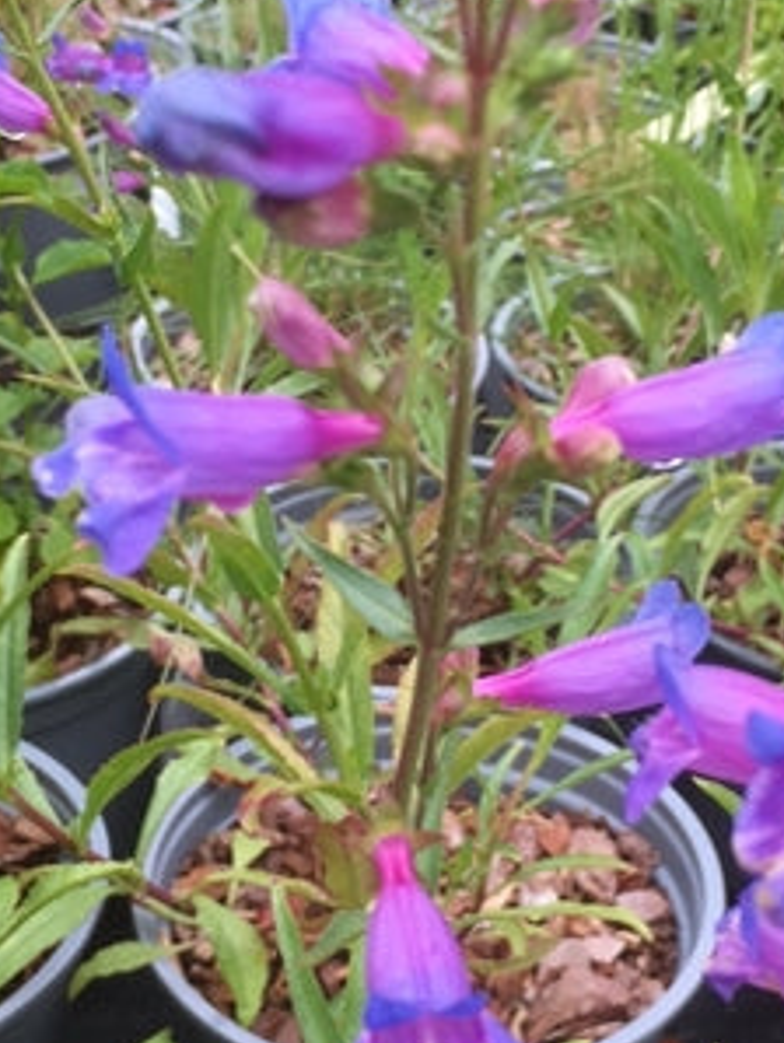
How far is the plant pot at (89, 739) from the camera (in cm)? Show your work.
Opposite edges: (132, 646), (118, 858)
Physical size ~ 5.5 cm
Size in the image = sqrt((132 - 118)**2 + (858 - 646)**2) = 212 px
Focal length ~ 1610 px
Distance from the camera = focal length * physical size / size in the image = 1610 * 5.5 / 212 = 41.8 cm
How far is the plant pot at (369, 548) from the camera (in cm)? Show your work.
Opposite edges: (158, 720), (587, 495)
Physical size ~ 14.2 cm
Size in the image = sqrt((587 - 158)**2 + (720 - 495)**2) = 484 px
Distance from the camera = focal length * physical size / size in the image = 1610 * 14.2 / 484 = 47.2 cm
